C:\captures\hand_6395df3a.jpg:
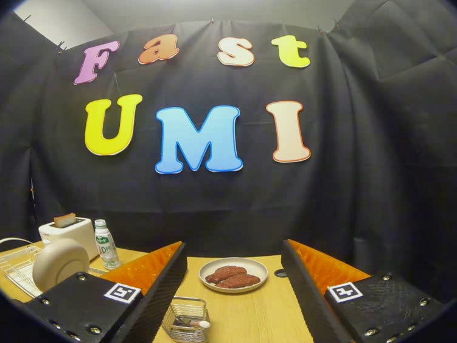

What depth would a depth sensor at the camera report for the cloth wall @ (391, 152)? Its depth is about 58.0 centimeters.
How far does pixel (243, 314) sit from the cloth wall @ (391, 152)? ~79.4 centimeters
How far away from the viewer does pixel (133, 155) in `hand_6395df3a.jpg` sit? It's 76.5 centimeters away.
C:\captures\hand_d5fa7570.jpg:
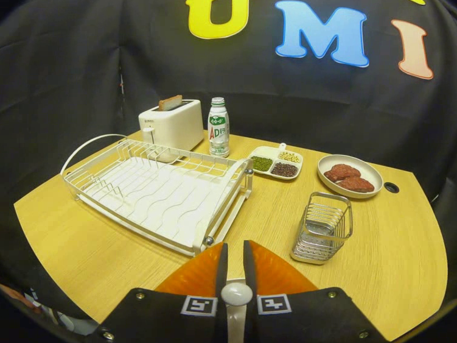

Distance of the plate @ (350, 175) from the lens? Roughly 48.5 centimeters from the viewpoint.
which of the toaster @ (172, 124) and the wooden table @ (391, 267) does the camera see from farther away It would be the toaster.
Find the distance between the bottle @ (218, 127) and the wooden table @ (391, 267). It's about 56.6 centimeters.
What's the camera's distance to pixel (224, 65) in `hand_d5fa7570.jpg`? Depth: 68.2 centimeters.
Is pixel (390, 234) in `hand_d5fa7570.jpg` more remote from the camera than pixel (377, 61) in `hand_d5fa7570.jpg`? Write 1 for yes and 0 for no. 0
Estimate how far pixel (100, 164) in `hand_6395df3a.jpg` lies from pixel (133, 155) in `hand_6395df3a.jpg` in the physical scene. Roughly 17.3 centimeters in a straight line.
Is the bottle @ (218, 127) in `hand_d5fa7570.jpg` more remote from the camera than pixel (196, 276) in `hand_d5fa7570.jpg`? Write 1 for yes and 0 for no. 1
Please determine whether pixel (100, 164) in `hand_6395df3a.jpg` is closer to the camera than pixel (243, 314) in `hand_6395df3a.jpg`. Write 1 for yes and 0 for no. 0
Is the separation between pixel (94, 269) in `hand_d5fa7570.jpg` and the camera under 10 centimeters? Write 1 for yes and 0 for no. 0
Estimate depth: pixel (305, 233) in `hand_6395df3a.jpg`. 78.2 centimeters from the camera.
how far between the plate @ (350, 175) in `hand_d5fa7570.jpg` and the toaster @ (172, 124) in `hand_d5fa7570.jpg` Close to 51.4 centimeters.
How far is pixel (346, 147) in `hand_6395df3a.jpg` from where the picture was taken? 75.2 centimeters, roughly.
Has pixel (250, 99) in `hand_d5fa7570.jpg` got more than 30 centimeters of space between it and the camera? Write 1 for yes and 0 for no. 1
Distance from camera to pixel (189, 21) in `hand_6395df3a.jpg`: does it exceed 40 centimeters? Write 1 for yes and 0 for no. 1
